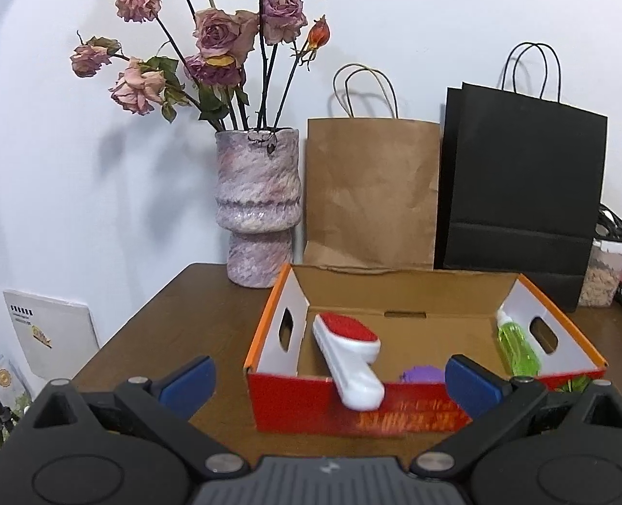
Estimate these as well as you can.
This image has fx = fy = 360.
How far away from the viewer does point [153, 313] sit?
A. 11.6 inches
B. 31.2 inches
C. 19.0 inches
D. 7.1 inches
=> C
Estimate depth: point [486, 281].
A. 9.4 inches
B. 18.2 inches
=> B
Is point [424, 287] more distant from the camera than 10 inches?
A. Yes
B. No
=> A
Out of point [334, 223] and point [222, 104], which is closer in?
A. point [334, 223]
B. point [222, 104]
=> B
How much distance lies between point [334, 223] and point [256, 403], point to point?
A. 13.9 inches
B. 8.2 inches
C. 23.3 inches
=> A
Is it the case that point [256, 403] lies farther from the camera than point [413, 142]?
A. Yes
B. No
=> B
Roughly how far is point [424, 287] from point [222, 104] in the actual scene?
A. 15.3 inches
B. 32.7 inches
=> A
